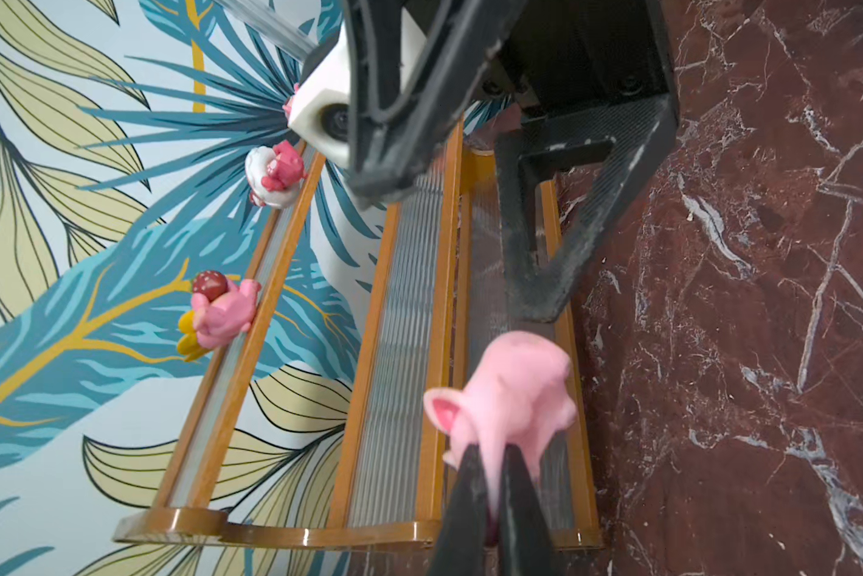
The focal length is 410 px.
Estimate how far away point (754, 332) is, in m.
0.331
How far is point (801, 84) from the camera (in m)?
0.390
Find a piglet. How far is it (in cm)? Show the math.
Location: (513, 404)
Opposite edges: (449, 464), (570, 370)
Size in pixels = sqrt((570 - 449)**2 + (464 - 370)**2) = 153 px
Actual size ~ 3.6 cm
Distance = focal length * actual size / size in pixels = 410 * 3.6 / 153 = 9.6 cm
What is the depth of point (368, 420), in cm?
39.0
